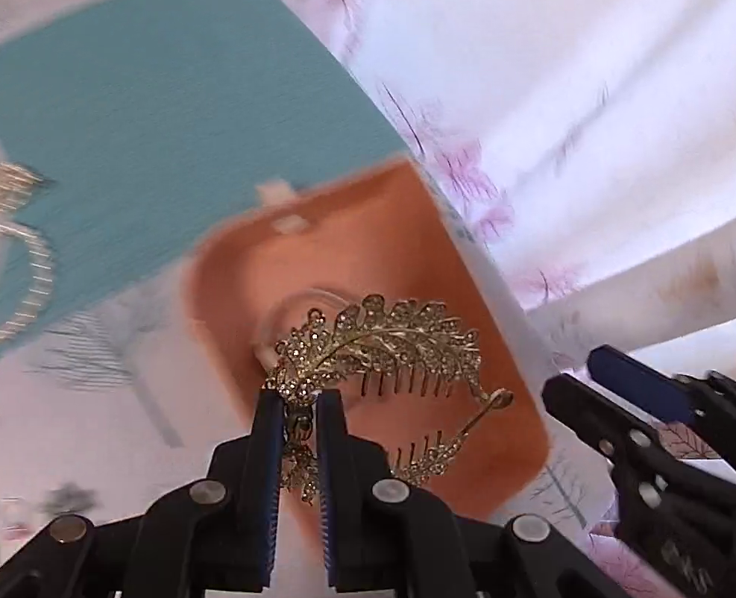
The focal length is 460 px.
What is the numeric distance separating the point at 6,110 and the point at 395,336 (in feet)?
0.906

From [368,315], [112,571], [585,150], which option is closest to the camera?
[112,571]

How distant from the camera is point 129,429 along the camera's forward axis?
0.638 feet

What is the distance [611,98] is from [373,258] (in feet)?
0.722

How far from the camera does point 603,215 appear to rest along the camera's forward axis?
0.302 metres

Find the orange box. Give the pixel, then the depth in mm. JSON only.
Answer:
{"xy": [239, 286], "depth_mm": 223}

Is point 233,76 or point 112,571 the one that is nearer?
point 112,571

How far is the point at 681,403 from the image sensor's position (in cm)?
16.3

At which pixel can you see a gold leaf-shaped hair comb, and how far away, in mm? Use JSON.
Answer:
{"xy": [385, 342], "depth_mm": 134}

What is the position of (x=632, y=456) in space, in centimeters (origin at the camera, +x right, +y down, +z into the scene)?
(9.7, 5.6, 13.8)

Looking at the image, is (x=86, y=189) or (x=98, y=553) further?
(x=86, y=189)

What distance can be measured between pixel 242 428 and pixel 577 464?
21.3cm

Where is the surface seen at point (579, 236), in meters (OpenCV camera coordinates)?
(0.168, -0.046, 0.330)

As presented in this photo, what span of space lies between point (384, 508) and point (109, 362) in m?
0.179

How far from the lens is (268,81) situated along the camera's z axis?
0.262 meters

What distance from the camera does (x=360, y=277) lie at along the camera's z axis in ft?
0.806

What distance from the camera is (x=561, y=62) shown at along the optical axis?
11.87 inches

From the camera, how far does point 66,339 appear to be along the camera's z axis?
0.193 metres

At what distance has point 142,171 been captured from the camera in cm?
22.5
